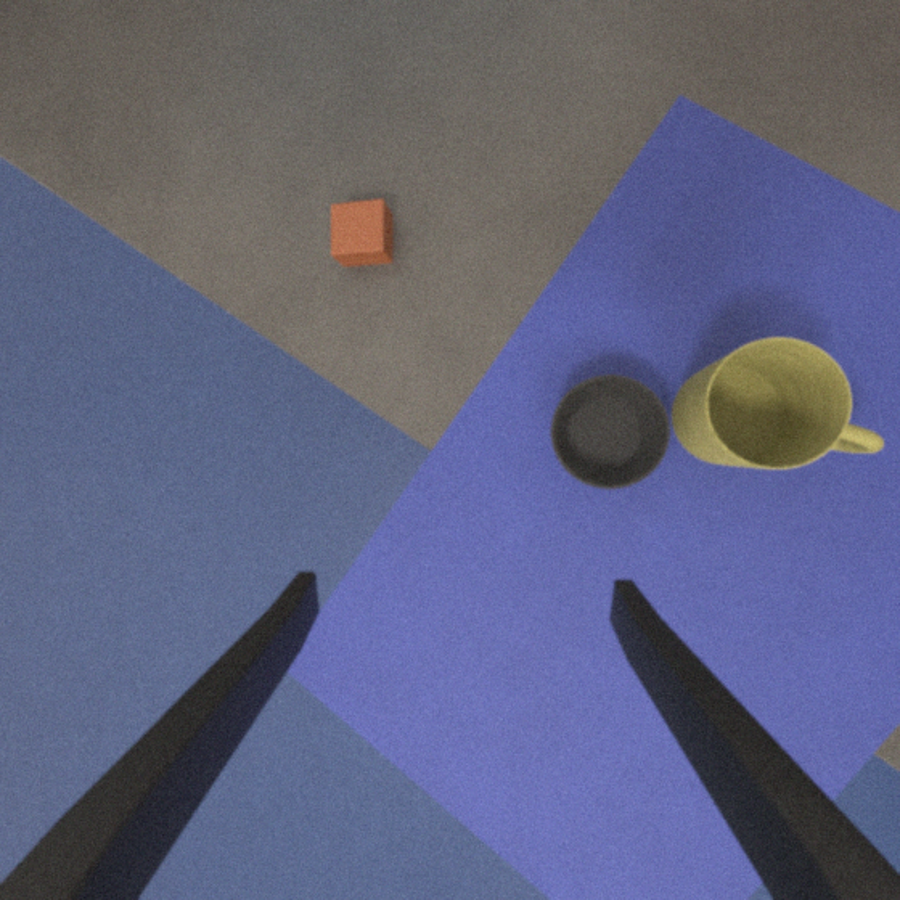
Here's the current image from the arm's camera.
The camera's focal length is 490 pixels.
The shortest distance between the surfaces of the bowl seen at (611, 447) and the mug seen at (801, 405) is 0.4in.
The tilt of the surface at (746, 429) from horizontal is 0 deg.
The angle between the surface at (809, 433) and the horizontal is 89 deg.
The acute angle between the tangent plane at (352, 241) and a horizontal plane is 0 deg.
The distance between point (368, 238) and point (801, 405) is 13.3in.
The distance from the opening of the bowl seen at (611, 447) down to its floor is 1.2in.
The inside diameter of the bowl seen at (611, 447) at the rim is 3.1in.
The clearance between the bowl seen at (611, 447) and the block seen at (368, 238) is 7.3in.
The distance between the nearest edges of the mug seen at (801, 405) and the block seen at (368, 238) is 10.0in.
